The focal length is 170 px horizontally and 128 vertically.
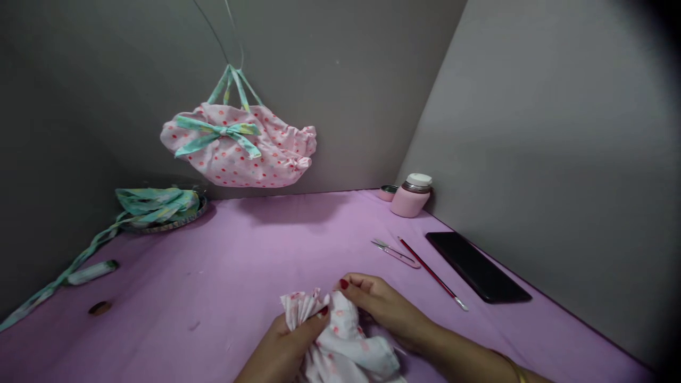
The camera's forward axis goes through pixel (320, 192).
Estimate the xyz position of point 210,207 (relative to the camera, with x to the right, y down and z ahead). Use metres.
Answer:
(-0.328, 0.061, 0.494)

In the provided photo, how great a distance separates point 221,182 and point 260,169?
0.320 ft

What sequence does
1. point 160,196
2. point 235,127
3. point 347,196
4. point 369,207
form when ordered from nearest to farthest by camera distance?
1. point 235,127
2. point 160,196
3. point 369,207
4. point 347,196

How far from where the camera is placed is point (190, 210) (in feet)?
1.402

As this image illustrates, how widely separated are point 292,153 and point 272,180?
94 millimetres

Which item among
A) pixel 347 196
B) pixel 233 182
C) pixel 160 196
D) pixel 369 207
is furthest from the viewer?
pixel 347 196

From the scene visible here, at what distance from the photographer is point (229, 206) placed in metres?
0.497

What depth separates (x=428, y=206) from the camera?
47.0cm

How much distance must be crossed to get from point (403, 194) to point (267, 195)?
0.421 m

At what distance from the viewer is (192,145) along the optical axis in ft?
0.943

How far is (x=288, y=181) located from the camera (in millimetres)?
353

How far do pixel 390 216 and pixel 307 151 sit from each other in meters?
0.324

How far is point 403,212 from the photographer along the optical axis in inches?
17.91

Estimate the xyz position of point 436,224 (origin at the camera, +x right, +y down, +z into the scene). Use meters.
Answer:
(0.304, 0.115, 0.432)

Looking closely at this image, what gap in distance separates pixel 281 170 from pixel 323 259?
247 mm

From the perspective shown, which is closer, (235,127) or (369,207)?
(235,127)

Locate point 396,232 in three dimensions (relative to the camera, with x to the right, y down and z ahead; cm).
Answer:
(18.7, 13.2, 40.6)

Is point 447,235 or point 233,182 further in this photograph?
point 447,235

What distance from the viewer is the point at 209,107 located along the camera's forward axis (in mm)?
281

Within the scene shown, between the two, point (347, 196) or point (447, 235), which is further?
point (347, 196)

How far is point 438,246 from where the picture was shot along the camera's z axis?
365mm

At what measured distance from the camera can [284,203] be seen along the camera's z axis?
52.4cm

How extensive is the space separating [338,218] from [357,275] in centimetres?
22.5
